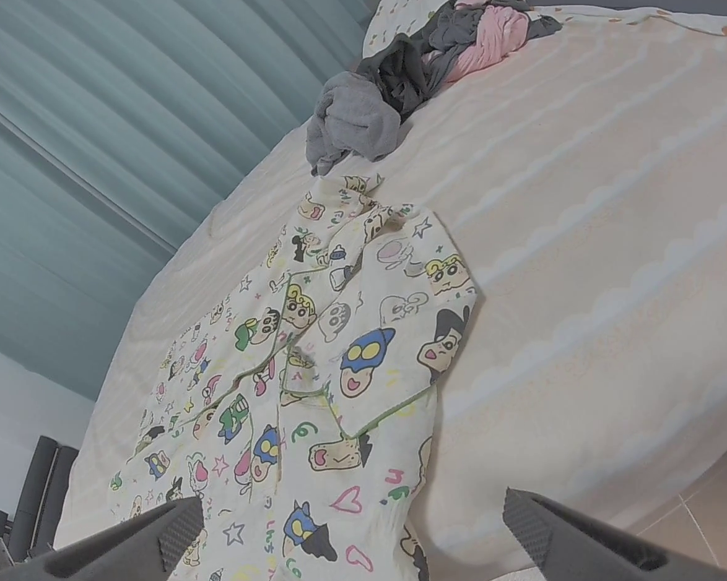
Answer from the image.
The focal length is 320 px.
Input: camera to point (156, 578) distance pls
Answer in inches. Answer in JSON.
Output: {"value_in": 1.9}
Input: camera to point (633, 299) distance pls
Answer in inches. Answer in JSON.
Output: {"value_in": 6.2}
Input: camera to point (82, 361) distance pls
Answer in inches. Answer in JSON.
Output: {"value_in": 70.0}
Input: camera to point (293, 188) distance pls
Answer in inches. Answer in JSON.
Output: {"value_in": 27.5}
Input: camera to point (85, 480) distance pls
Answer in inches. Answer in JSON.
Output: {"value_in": 23.1}
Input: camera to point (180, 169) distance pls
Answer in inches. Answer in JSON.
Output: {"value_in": 57.4}
